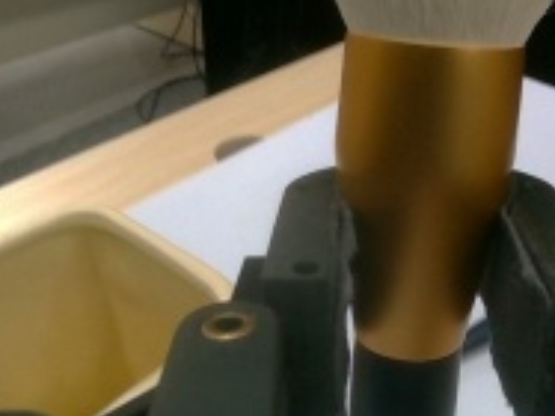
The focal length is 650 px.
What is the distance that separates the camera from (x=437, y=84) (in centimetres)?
7.8

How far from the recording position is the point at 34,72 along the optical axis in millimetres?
1684

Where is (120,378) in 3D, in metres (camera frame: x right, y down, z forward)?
(-0.060, 0.066, 0.263)

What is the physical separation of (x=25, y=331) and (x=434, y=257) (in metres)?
0.178

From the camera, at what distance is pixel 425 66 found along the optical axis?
0.254 feet

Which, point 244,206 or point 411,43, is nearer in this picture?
point 411,43

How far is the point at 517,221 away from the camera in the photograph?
0.081 meters

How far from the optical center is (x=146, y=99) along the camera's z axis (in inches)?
77.13

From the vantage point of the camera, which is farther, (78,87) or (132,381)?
(78,87)

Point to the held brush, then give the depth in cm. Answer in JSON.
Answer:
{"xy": [419, 197], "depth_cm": 7.9}

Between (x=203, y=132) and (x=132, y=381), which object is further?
(x=203, y=132)

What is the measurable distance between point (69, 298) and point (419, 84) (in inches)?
7.22

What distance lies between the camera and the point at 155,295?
22.0 cm

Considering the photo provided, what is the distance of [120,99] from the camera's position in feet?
6.245

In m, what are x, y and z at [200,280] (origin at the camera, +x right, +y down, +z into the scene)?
(-0.022, 0.021, 0.195)

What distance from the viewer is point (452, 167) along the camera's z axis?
0.255 ft

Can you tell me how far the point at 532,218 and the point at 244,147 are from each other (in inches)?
16.62

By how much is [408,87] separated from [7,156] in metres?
1.748
